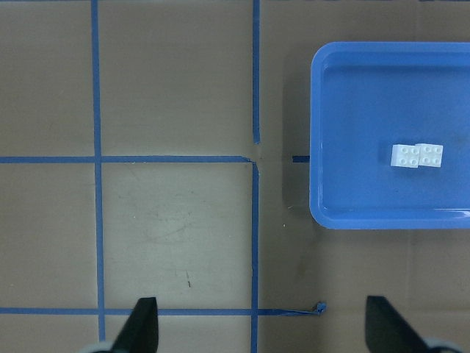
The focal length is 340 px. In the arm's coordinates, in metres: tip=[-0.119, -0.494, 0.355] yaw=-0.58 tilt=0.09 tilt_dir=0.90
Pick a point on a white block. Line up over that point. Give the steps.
White block: pixel (405, 154)
Where the gripper would land: (245, 210)
Gap right in the image: about 0.235 m
Gap up in the image: about 0.077 m
Image right, in the arm's axes = (cos(yaw), sin(yaw)) = (cos(-0.58), sin(-0.58)) = (0.836, -0.548)
Image up, in the arm's axes = (-sin(yaw), cos(yaw)) = (0.548, 0.836)
Move = gap right * image right + gap up * image up = 0.235 * (0.836, -0.548) + 0.077 * (0.548, 0.836) = (0.239, -0.064) m
Goal = tip + move = (-0.119, -0.494) + (0.239, -0.064) = (0.120, -0.558) m
Distance to move = sqrt(0.239^2 + (-0.064)^2) = 0.247 m
Lined up before moving (within 0.02 m)? 0.247 >= 0.02, so no
